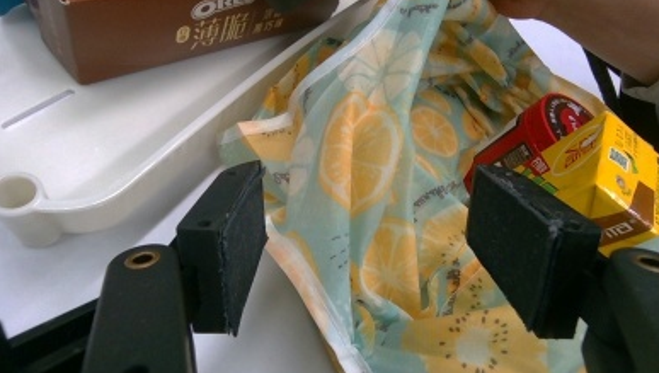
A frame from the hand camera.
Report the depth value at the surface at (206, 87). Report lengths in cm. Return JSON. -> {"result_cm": 22.2}
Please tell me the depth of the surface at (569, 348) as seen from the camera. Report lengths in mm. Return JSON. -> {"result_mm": 122}
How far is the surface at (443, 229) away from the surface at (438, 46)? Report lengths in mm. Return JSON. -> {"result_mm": 166}
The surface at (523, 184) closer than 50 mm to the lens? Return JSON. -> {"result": false}
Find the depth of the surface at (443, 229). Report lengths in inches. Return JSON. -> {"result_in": 6.4}
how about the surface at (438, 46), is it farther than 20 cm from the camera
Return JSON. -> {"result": true}
